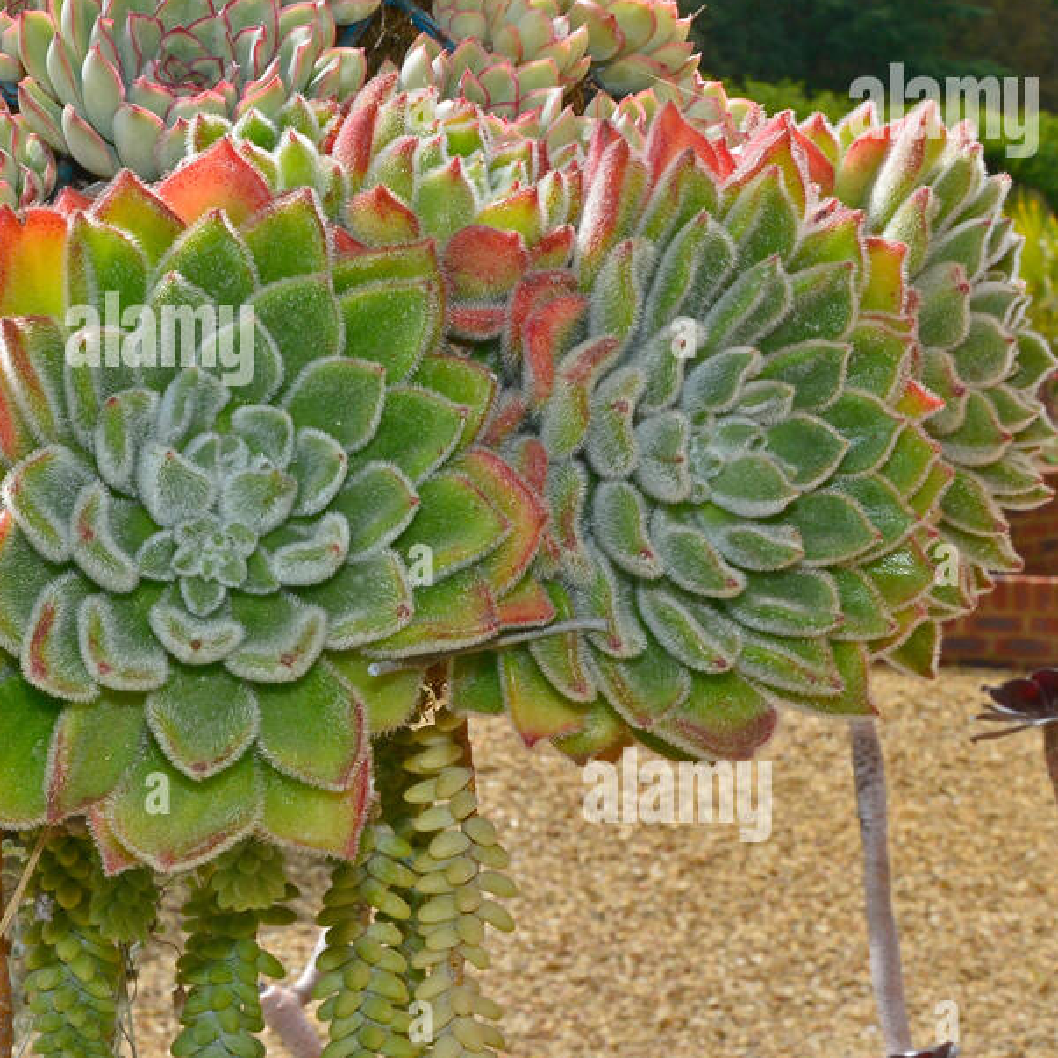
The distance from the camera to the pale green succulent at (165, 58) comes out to 84.1 centimetres.
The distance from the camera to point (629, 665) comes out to 75.4 centimetres.
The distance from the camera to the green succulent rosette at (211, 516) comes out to 71.4 centimetres.
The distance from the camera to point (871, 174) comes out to 82.7 centimetres.
